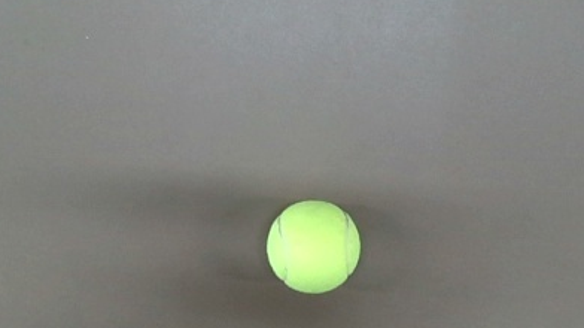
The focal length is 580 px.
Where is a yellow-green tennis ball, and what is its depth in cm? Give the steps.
Position in the image: (313, 245)
Opposite edges: (267, 246), (359, 246)
Apparent size = 359 − 267 = 92 px
Real size ≈ 6.4 cm
Distance from the camera = focal length × real size / apparent size = 580 × 6.4 / 92 = 40.3 cm
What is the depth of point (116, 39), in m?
0.419
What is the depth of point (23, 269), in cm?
44.8
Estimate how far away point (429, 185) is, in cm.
42.9
